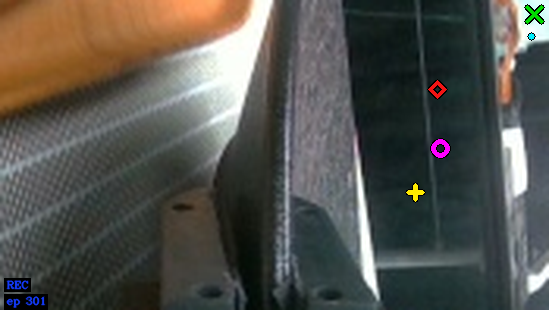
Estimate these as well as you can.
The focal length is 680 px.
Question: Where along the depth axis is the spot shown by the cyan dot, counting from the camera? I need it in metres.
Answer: 1.36

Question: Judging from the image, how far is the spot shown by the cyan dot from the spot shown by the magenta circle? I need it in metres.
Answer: 0.55

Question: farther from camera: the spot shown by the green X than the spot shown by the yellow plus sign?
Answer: no

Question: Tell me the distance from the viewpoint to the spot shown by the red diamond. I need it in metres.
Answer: 1.83

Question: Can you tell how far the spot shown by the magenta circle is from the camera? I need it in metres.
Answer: 1.86

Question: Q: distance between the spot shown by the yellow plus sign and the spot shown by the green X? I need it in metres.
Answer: 0.64

